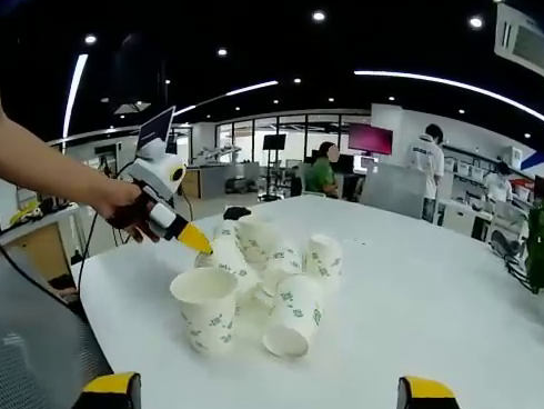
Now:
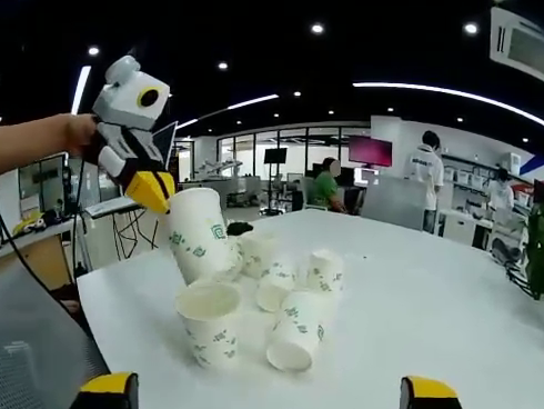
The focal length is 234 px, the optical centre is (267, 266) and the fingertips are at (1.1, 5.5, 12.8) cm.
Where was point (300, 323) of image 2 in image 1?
[295, 308]
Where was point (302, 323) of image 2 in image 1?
[298, 307]
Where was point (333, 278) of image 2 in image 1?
[332, 263]
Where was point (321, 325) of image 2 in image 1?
[317, 309]
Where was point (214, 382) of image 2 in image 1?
[210, 367]
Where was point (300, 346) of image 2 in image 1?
[297, 331]
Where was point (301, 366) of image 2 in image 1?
[297, 351]
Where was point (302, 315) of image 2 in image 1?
[297, 299]
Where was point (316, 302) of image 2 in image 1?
[313, 287]
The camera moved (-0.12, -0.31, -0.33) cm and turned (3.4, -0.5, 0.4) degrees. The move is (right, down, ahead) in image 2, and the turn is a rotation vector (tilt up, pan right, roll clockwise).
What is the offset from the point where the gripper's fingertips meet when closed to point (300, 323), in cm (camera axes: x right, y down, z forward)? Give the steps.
Match in image 1: (295, 308)
Lens distortion: small
With the camera's turn undone = (295, 308) rotated by (-3.4, 0.5, -0.4) degrees = (298, 322)
Parallax in x = 298 - 300 = -2 px, too small to triangulate
Depth ≈ 25.0 cm
Right of the camera ≈ 3.6 cm
Down from the camera ≈ 6.4 cm
Offset = (right, down, depth) - fingertips = (3.6, 6.4, 25.0) - (1.1, 5.5, 12.8) = (2.5, 0.9, 12.2) cm
Is that point where the fingertips would close? no
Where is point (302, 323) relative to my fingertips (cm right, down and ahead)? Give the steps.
Match in image 1: (298, 307)
Lens distortion: small
With the camera's turn undone = (298, 307) rotated by (-3.4, 0.5, -0.4) degrees = (301, 321)
Parallax in y = 321 - 323 = -2 px, too small to triangulate
Depth ≈ 25.1 cm
Right of the camera ≈ 3.9 cm
Down from the camera ≈ 6.3 cm
Offset = (right, down, depth) - fingertips = (3.9, 6.3, 25.1) - (1.1, 5.5, 12.8) = (2.8, 0.8, 12.3) cm
Is that point where the fingertips would close? no
